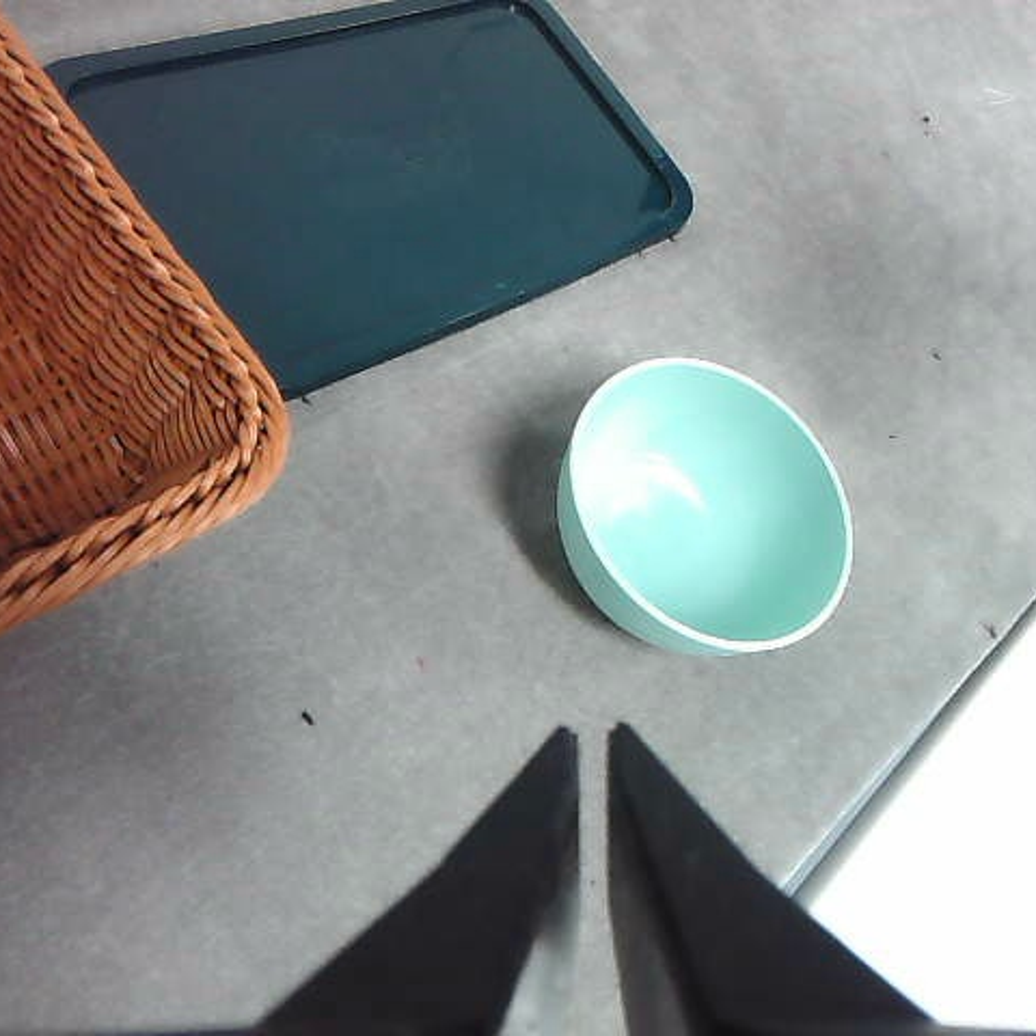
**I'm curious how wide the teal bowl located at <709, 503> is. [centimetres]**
Approx. 11.7 cm

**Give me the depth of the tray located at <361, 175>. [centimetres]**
Approx. 42.6 cm

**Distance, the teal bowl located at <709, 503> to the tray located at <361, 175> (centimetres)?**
Approx. 20.7 cm

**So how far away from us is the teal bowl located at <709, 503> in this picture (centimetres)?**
Approx. 42.8 cm

